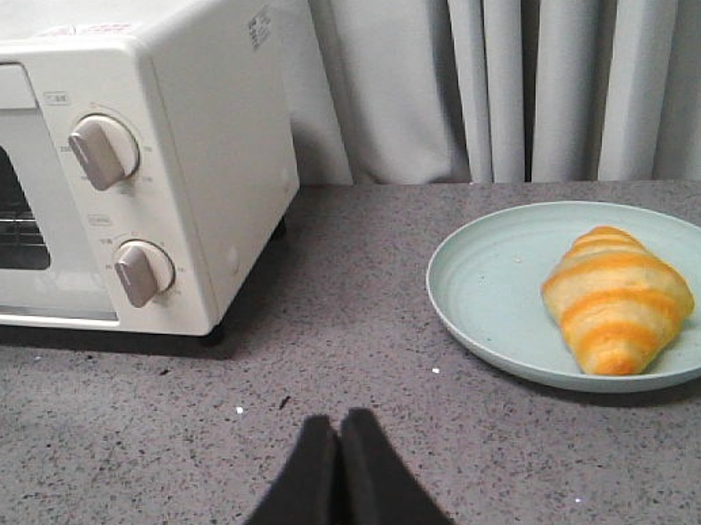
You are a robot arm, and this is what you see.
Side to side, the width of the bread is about 3.0 inches.
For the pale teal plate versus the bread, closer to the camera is the bread.
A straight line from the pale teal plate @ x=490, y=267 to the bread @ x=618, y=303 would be 4.8 inches long.
